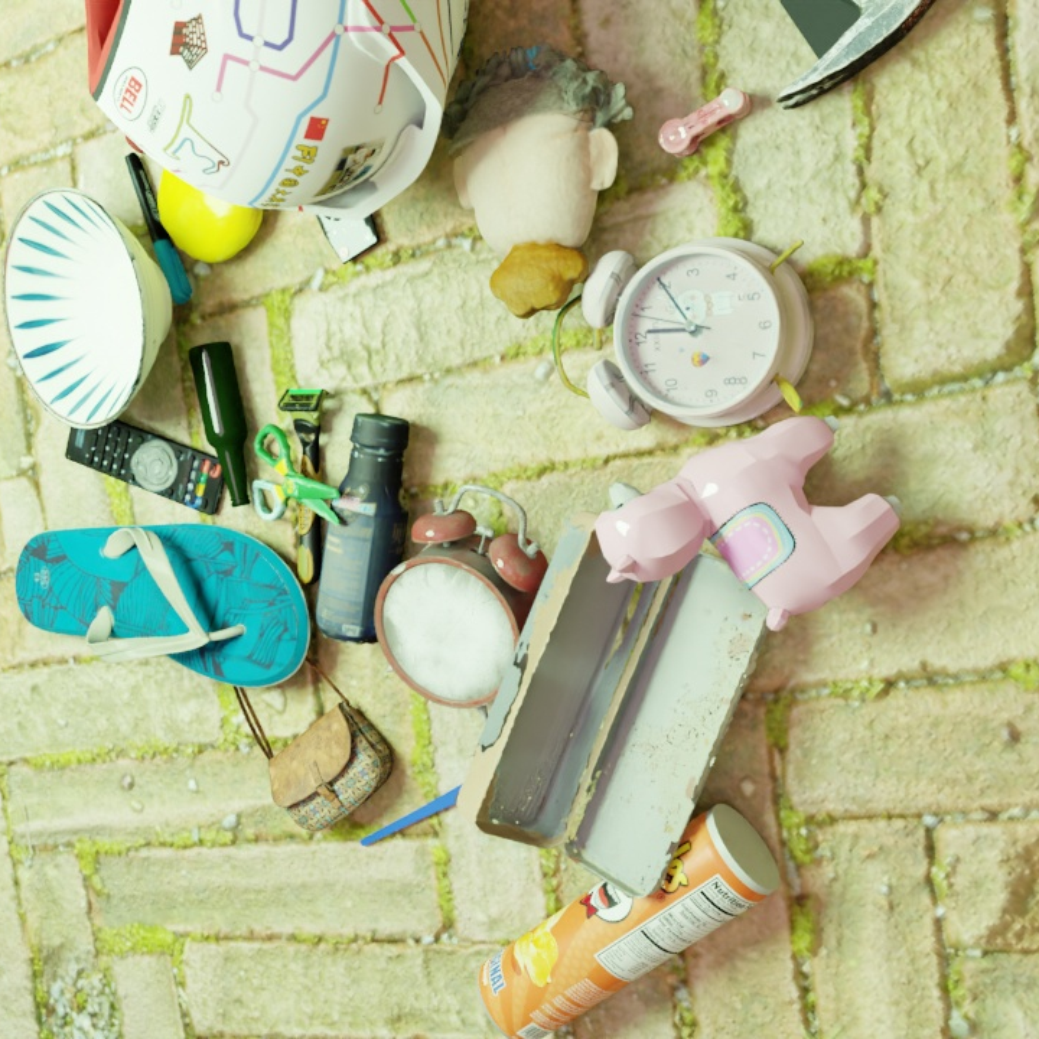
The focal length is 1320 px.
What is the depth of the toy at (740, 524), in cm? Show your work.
Opposite edges: (608, 581), (833, 437)
True size parallel to the image plane ≈ 15.7 cm
Size in pixels = √((833 − 608)² + (581 − 437)²) = 267 px
Distance = focal length × true size / size in pixels = 1320 × 15.7 / 267 = 77.6 cm
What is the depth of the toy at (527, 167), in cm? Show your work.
Opposite edges: (529, 46), (527, 318)
True size parallel to the image plane ≈ 17.1 cm
Size in pixels = √((529 − 527)² + (318 − 46)²) = 272 px
Distance = focal length × true size / size in pixels = 1320 × 17.1 / 272 = 83.0 cm
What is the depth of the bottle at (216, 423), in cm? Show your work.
Opposite edges: (209, 342), (243, 505)
True size parallel to the image plane ≈ 12.5 cm
Size in pixels = √((243 − 209)² + (505 − 342)²) = 167 px
Distance = focal length × true size / size in pixels = 1320 × 12.5 / 167 = 98.8 cm
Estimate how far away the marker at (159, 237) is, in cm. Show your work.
Opposite edges: (127, 155), (186, 304)
True size parallel to the image plane ≈ 12.3 cm
Size in pixels = √((186 − 127)² + (304 − 155)²) = 160 px
Distance = focal length × true size / size in pixels = 1320 × 12.3 / 160 = 101.5 cm
